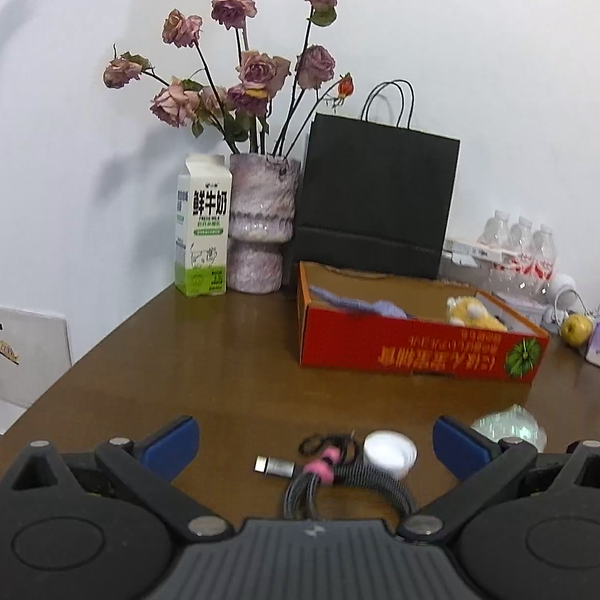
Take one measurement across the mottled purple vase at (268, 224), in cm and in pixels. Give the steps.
True size: about 10.9 cm
Edges: (229, 220), (292, 227)
Size in pixels = sqrt((292 - 229)^2 + (227 - 220)^2) = 63 px
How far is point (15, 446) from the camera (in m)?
0.21
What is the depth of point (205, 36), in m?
0.56
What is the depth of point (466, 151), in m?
0.66
